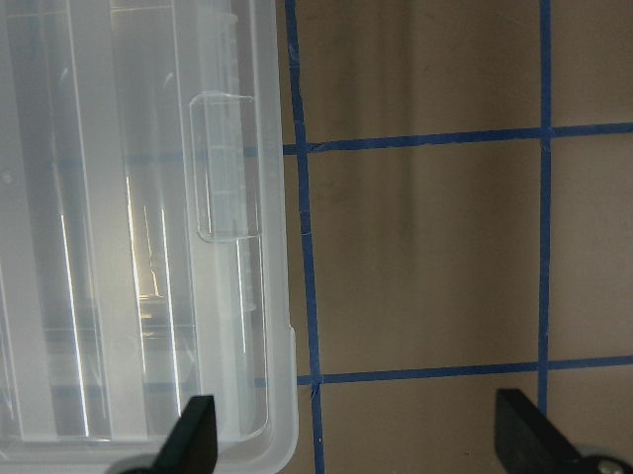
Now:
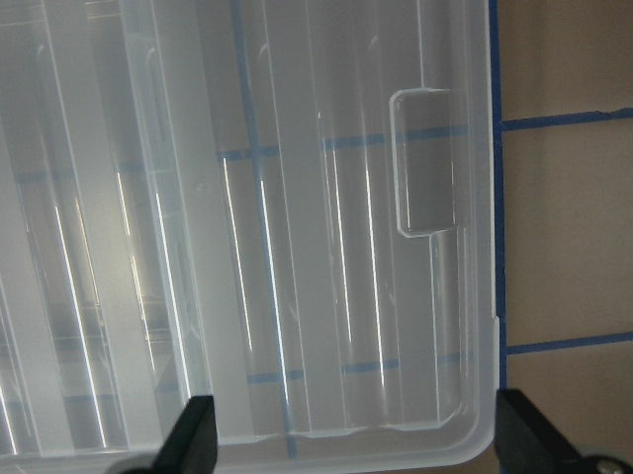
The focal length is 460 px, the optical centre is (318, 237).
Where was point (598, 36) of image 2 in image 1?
out of view
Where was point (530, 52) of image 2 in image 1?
[582, 62]
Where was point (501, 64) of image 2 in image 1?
[553, 73]
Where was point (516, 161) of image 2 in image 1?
[564, 171]
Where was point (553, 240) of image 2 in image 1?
[599, 254]
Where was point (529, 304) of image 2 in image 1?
[572, 319]
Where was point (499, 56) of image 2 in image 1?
[551, 65]
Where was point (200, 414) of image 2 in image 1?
on the gripper
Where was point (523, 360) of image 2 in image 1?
[564, 378]
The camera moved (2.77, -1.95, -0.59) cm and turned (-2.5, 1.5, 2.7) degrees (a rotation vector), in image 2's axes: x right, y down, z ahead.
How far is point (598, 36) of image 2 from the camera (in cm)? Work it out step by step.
Match in image 1: out of view, so can't triangulate
Estimated depth: about 43.7 cm
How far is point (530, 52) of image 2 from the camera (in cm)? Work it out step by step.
Match in image 1: (582, 62)
Lens distortion: small
Without the rotation = (582, 62) rotated by (2.5, -1.5, -2.7) degrees = (562, 29)
Parallax in x = 562 - 530 = 32 px
Pixels from centre = 562 - 318 = 244 px
Depth = (focal length * move right - pixels from centre * move ahead) / parallax = (460 * 2.77 - 244 * (-0.59)) / 32 = (1274.2 - (-143.96)) / 32 = 1418.16 / 32 = 44.3 cm
